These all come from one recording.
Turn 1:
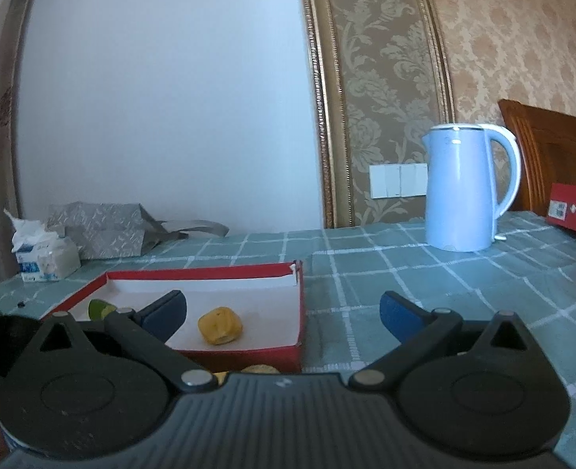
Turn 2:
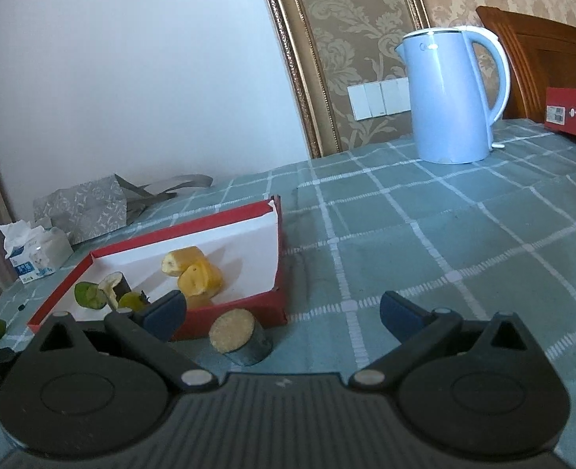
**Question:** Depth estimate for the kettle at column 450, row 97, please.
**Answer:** 15.7 in

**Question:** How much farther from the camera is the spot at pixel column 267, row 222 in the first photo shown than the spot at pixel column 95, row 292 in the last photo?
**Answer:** 23.4 in

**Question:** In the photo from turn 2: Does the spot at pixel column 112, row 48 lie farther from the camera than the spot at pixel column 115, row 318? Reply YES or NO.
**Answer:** YES

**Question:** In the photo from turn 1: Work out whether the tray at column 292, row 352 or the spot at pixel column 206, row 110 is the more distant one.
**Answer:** the spot at pixel column 206, row 110

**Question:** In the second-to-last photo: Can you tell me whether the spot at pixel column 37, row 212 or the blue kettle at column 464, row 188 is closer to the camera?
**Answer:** the blue kettle at column 464, row 188

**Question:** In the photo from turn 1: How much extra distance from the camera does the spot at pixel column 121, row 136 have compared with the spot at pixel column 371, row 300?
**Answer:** 18.5 in

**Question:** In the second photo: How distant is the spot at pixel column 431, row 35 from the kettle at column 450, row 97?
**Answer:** 4.4 in

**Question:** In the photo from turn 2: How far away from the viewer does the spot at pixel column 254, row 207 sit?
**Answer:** 15.2 in

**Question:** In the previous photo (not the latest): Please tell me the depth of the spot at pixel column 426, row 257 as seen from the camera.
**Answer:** 18.9 in

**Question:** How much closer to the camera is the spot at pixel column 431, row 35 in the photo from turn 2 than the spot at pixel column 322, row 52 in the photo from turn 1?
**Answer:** 12.6 in

